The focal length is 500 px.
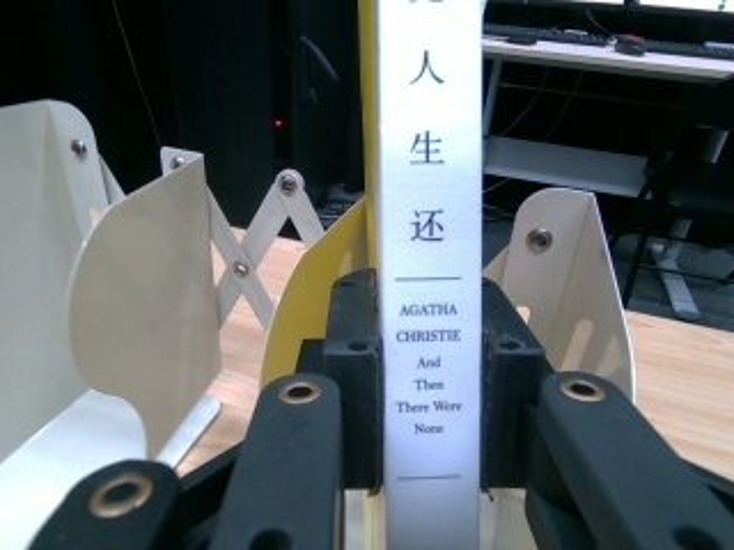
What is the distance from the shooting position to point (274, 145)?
155.0 centimetres

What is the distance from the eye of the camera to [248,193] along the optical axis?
1648 mm

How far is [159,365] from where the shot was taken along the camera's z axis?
25.4cm

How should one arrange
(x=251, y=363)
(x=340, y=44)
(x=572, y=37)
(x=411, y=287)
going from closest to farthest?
1. (x=411, y=287)
2. (x=251, y=363)
3. (x=572, y=37)
4. (x=340, y=44)

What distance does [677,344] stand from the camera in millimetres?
388

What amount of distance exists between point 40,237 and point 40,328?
1.98 inches

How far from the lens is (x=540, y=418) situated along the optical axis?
7.0 centimetres

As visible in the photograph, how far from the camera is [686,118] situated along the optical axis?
50.32 inches

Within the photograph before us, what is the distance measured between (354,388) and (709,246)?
2107 millimetres

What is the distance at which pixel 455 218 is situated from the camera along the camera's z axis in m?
0.07

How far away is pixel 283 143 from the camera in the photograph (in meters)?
1.61

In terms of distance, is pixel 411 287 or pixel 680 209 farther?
pixel 680 209

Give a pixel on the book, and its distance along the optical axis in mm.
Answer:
(432, 230), 70 mm

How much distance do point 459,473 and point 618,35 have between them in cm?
187.7

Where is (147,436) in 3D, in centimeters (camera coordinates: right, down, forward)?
(-11.4, 8.4, 25.9)

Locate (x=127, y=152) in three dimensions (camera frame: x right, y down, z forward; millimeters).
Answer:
(-686, -352, 1429)

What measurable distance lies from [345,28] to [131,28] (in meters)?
0.67

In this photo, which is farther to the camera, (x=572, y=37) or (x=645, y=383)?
(x=572, y=37)
